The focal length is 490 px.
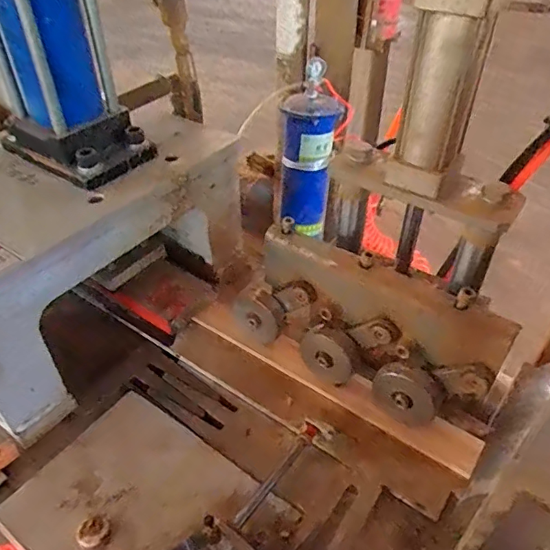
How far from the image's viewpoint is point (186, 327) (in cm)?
69.7

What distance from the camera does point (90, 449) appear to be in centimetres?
57.8

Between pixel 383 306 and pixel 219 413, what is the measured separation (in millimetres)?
249

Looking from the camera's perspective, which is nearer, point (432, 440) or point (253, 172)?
point (432, 440)

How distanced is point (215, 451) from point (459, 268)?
0.348m

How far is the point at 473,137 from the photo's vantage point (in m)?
1.356

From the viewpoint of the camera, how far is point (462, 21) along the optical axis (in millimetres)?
397

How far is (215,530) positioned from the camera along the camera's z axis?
45.2 cm

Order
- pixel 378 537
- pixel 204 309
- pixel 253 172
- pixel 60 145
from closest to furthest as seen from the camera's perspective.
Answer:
pixel 378 537 < pixel 60 145 < pixel 204 309 < pixel 253 172

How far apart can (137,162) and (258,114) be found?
3.596ft

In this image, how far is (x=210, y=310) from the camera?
0.718 metres

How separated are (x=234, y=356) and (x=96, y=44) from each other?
1.388 ft

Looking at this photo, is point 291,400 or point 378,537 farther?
point 291,400

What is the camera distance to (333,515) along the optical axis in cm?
52.3

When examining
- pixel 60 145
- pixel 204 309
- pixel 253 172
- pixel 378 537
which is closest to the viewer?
pixel 378 537

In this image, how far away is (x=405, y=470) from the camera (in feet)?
1.821

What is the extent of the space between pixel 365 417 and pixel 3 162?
558mm

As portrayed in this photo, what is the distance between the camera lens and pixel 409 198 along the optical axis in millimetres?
536

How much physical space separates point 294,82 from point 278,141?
273 millimetres

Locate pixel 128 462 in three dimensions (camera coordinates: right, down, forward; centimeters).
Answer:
(-17.1, 21.9, 57.1)

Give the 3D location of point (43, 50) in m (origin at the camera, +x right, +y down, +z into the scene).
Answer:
(-0.247, -0.239, 0.520)

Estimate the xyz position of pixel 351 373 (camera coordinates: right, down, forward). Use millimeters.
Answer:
(94, 122, 610)
